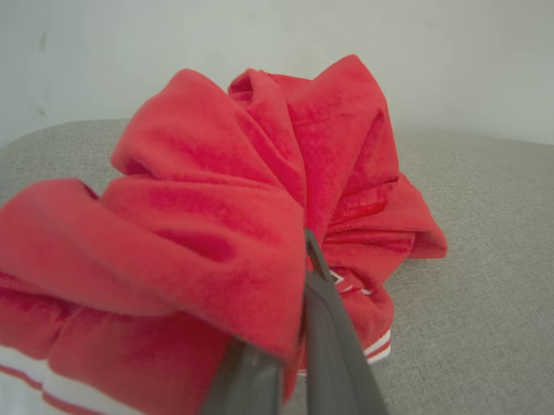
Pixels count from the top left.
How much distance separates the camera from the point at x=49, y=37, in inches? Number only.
12.3
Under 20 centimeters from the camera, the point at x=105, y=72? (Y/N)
N.
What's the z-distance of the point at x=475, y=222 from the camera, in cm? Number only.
21.7
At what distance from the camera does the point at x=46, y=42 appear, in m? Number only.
0.314
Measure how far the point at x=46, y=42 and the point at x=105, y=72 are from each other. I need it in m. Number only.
0.057
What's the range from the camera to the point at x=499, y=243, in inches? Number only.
8.0
